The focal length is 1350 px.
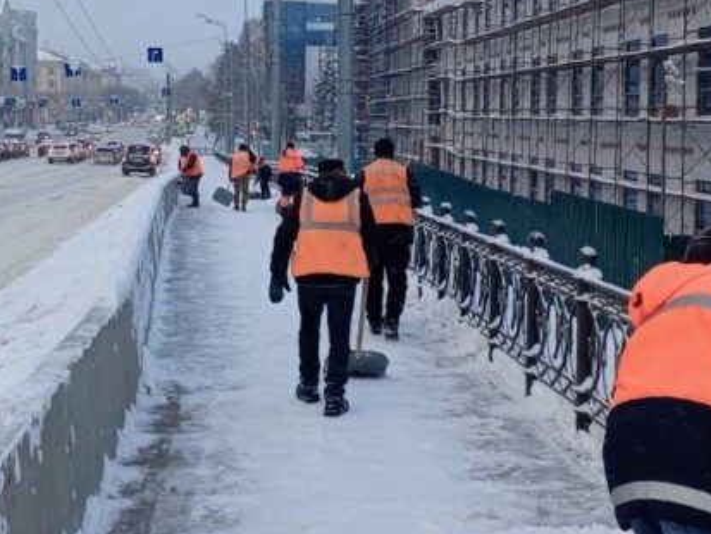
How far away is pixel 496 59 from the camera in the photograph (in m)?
46.0

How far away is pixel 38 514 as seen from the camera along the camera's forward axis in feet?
15.8

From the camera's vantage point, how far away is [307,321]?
8837 mm

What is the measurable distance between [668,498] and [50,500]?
7.99ft

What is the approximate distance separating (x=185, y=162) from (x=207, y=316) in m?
24.0

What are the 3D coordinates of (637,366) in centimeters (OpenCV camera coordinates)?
(81, 29, 389)

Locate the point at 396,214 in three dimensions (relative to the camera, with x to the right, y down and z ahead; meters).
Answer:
(0.37, -0.47, 12.12)

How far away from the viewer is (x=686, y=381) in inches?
146

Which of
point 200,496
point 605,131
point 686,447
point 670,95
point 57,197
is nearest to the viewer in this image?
point 686,447

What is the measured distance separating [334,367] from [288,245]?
3.11ft

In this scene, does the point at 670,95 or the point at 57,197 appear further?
the point at 57,197

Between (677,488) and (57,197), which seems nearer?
(677,488)

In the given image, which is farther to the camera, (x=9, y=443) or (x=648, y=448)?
(x=9, y=443)

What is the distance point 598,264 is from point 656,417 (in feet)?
49.7

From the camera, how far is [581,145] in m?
35.6

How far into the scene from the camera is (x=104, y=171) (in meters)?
66.5

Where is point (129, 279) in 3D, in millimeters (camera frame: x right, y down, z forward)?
(-1616, 93, 9741)

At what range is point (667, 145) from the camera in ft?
92.5

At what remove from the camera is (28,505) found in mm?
4602

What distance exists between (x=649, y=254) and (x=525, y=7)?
86.1 ft

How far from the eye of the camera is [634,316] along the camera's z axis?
160 inches

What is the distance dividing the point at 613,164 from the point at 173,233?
11.8 metres

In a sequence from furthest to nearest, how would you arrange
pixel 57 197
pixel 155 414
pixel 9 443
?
pixel 57 197 > pixel 155 414 > pixel 9 443
